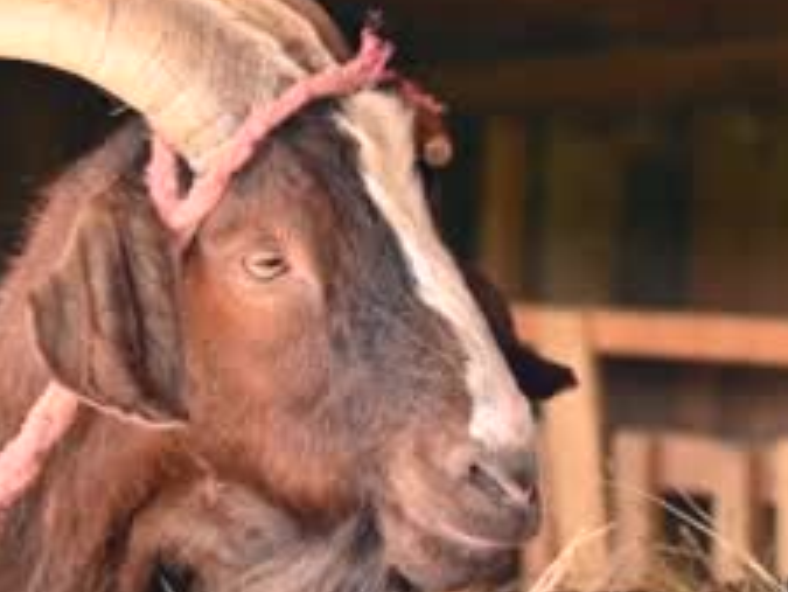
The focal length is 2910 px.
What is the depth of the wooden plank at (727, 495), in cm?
584.0
